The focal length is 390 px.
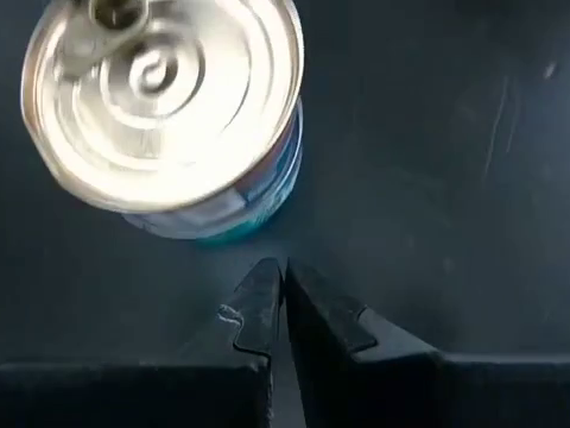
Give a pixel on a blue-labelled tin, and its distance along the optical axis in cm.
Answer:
(168, 113), 10.8 cm

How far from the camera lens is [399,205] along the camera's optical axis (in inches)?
6.83

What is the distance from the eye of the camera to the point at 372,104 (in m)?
0.182

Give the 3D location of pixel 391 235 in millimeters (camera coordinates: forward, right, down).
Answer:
(171, 45, 9)

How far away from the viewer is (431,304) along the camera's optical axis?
16.6 cm

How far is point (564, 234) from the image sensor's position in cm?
16.7

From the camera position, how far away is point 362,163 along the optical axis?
0.583ft

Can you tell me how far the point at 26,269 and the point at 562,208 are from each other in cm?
24.4

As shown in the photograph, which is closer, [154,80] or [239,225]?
[154,80]

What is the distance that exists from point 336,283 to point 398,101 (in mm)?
87

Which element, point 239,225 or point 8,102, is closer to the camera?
point 239,225

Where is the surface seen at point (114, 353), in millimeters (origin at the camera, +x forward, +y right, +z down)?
(171, -78, 64)

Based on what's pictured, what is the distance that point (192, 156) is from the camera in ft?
0.343

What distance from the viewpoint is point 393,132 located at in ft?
0.587

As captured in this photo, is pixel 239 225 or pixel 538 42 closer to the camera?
pixel 239 225

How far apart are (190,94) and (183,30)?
20mm

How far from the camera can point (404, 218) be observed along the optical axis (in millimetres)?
172

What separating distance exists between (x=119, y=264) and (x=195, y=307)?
42 mm
